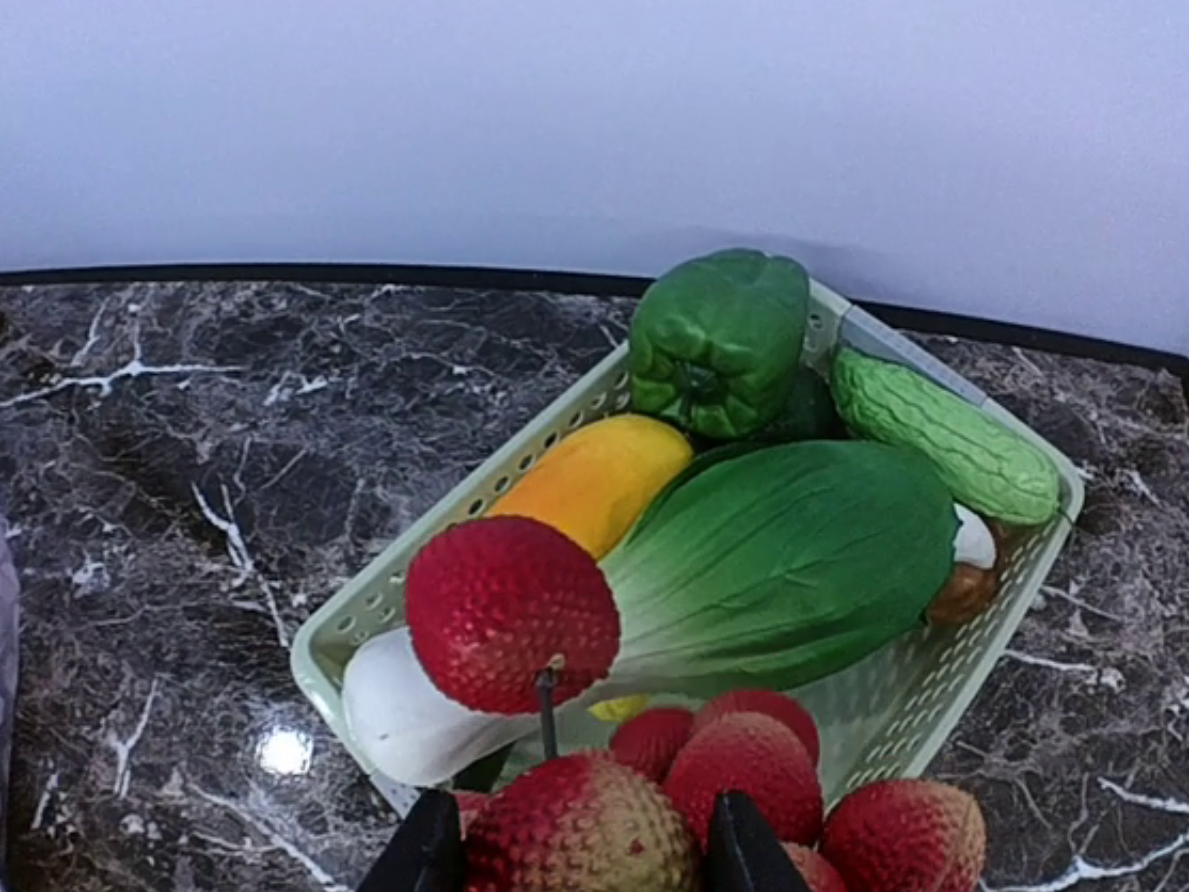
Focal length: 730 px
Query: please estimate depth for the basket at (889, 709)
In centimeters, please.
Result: From the viewpoint of this photo, the basket at (889, 709) is 31.1cm away.
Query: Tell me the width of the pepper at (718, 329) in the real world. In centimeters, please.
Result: The real width of the pepper at (718, 329) is roughly 6.9cm.
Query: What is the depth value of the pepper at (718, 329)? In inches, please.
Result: The pepper at (718, 329) lies at roughly 10.9in from the camera.
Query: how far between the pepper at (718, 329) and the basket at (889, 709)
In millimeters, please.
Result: Going straight from the pepper at (718, 329) to the basket at (889, 709) covers 195mm.
